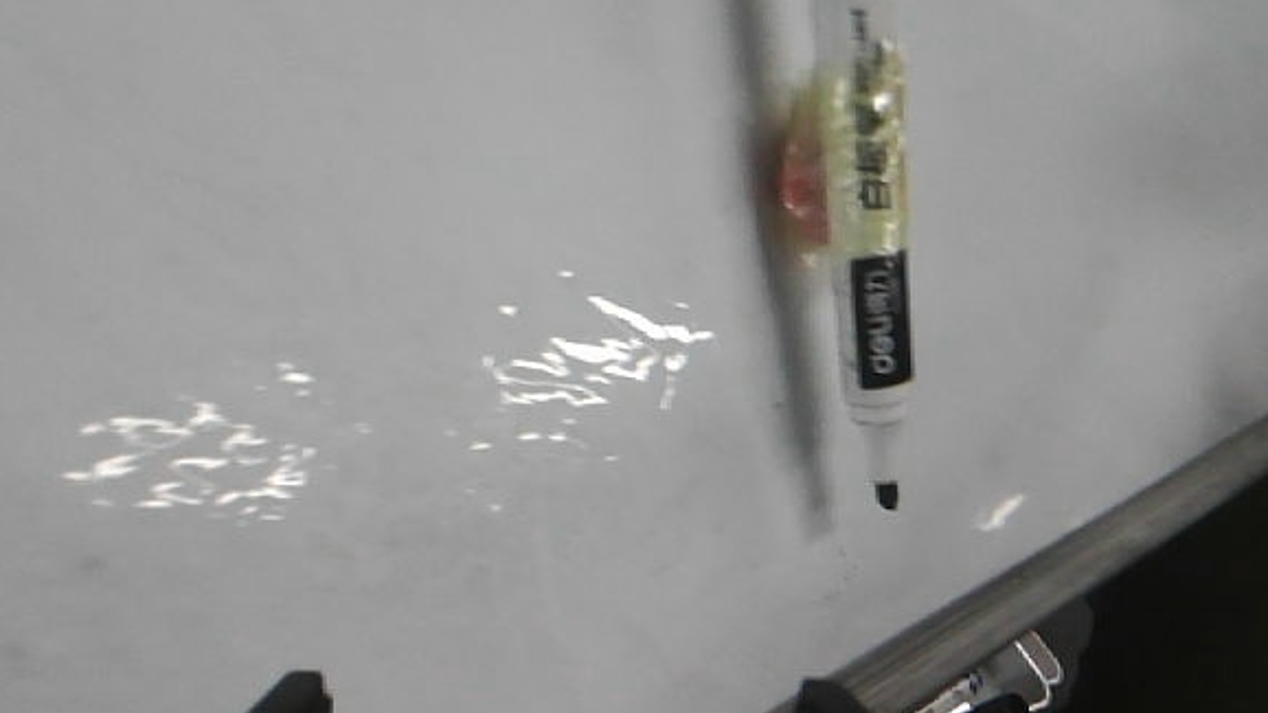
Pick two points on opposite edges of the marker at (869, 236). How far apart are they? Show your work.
Actual size ≈ 2.0 cm
Opposite edges: (807, 238), (905, 235)
Apparent size = √((905 - 807)² + (238 - 235)²) = 98 px
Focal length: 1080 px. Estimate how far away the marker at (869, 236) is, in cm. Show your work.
Depth = focal length · actual size / apparent size = 1080 · 2.0 / 98 = 22.0 cm
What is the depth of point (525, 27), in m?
0.200
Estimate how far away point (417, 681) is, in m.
0.203
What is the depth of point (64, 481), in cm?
16.4
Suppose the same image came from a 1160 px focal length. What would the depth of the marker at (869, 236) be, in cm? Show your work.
Depth = focal length · actual size / apparent size = 1160 · 2.0 / 98 = 23.7 cm
